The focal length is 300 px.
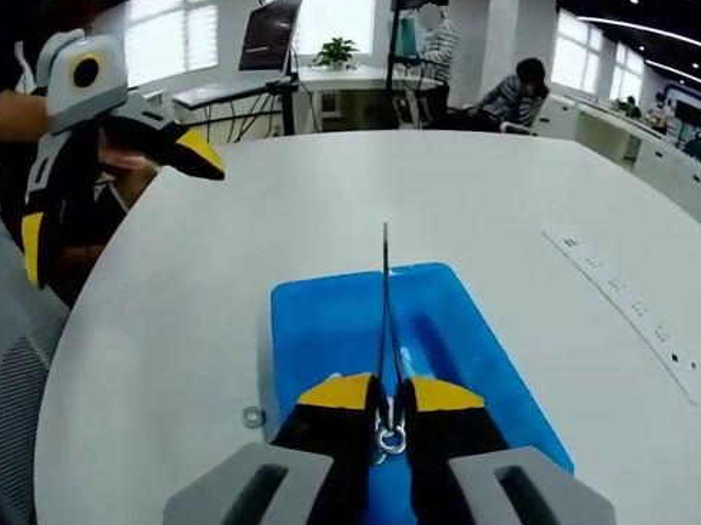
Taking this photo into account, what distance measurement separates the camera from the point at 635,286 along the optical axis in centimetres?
23.8

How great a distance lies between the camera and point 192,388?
0.185 metres

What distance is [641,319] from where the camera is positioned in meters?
0.202

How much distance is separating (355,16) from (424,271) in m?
4.403

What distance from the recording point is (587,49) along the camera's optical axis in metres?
2.998

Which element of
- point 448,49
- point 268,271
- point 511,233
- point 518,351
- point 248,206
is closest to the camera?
point 518,351

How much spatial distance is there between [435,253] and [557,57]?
17.390 ft

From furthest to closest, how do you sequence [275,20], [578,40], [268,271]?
[578,40]
[275,20]
[268,271]

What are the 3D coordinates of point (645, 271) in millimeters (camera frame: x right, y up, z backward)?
(386, -22, -257)

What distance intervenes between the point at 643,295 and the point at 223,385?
43.0cm

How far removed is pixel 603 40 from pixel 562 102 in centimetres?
349.0

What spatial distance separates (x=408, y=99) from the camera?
200.9 centimetres

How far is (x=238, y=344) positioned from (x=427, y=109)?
2.311 metres

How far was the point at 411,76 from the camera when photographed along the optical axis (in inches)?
71.77

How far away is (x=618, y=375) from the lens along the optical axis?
165mm

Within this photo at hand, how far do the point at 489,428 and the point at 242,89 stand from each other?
2.474 feet

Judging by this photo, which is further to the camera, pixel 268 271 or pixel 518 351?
pixel 268 271

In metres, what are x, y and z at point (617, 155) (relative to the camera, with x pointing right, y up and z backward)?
(2.868, 1.137, -2.177)

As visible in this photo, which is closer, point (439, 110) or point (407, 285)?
point (407, 285)

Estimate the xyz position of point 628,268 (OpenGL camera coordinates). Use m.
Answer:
(0.350, -0.016, -0.264)

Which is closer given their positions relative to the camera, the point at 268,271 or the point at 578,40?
the point at 268,271

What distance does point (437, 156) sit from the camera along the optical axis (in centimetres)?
52.8

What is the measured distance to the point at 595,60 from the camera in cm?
309.8
